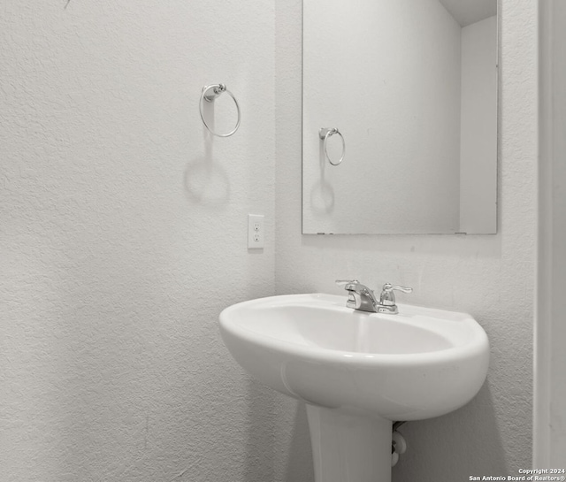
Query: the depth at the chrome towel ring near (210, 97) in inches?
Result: 50.2 in
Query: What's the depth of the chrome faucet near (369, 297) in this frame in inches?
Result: 43.9 in
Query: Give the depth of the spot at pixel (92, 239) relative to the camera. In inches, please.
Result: 42.3 in
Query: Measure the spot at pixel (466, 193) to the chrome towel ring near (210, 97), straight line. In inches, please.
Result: 29.8 in
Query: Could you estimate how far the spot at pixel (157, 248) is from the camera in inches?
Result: 46.8 in
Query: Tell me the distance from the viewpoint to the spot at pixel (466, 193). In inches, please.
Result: 42.6 in
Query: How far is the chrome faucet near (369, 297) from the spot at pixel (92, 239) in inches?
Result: 27.9 in
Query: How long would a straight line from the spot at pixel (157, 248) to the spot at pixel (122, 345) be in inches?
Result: 10.6 in
